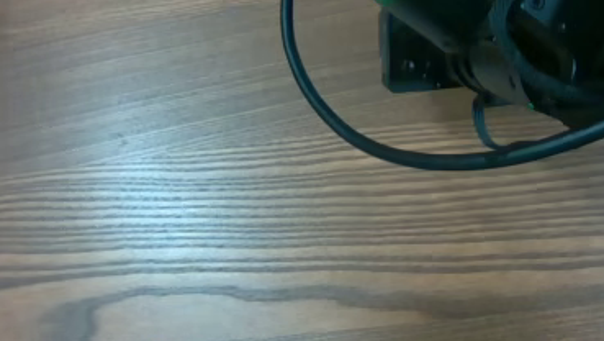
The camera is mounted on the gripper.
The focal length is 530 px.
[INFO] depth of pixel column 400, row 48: 31.2 cm.
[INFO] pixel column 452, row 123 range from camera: 40.8 cm.
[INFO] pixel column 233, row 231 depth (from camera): 41.8 cm.
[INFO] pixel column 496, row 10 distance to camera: 19.3 cm.
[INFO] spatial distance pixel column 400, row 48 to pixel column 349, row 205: 13.9 cm.
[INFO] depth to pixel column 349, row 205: 40.8 cm.
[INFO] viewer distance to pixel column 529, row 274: 37.7 cm.
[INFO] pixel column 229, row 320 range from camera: 40.5 cm.
